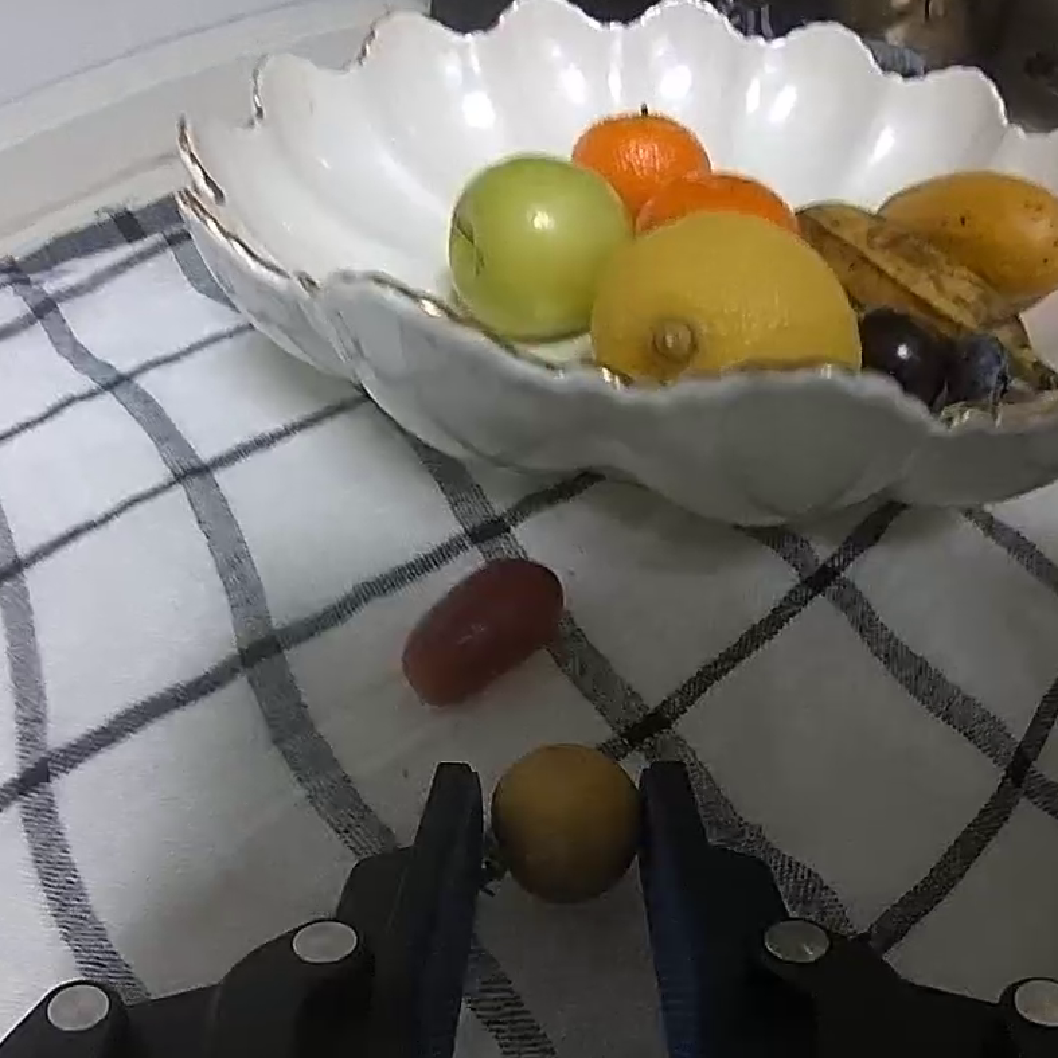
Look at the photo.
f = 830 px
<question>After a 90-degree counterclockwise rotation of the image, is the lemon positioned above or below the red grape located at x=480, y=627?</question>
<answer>Above</answer>
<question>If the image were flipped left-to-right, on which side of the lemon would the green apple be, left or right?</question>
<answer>Right</answer>
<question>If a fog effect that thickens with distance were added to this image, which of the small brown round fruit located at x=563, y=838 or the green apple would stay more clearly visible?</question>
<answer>The small brown round fruit</answer>
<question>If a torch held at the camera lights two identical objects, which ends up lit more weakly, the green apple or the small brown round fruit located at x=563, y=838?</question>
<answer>The green apple</answer>
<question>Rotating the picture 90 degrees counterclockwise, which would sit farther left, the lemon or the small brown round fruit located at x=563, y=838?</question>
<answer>The lemon</answer>
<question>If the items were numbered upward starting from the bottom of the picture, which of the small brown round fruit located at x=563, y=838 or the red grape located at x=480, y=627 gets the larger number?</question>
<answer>The red grape</answer>
